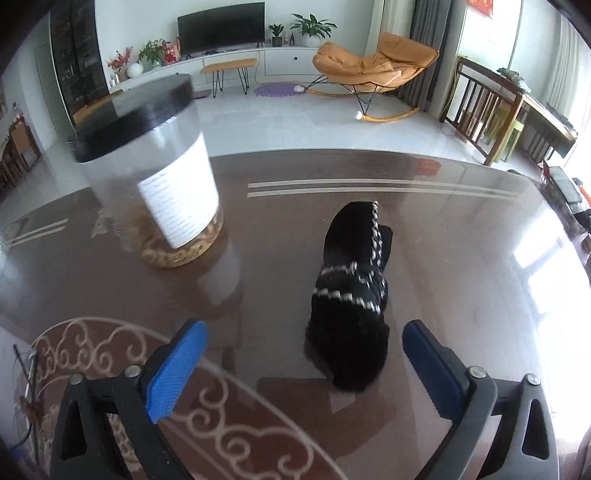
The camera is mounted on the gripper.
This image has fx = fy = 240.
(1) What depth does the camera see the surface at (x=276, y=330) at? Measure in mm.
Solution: Approximately 141 millimetres.
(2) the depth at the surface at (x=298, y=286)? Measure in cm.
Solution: The depth is 16.0 centimetres.
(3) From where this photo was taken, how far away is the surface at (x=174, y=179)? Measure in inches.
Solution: The depth is 4.9 inches.
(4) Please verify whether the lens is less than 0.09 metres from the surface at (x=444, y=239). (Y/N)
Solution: N
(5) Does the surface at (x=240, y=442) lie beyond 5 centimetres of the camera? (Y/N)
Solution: Y
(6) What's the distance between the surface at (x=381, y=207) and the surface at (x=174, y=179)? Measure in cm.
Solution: About 17.4 centimetres.
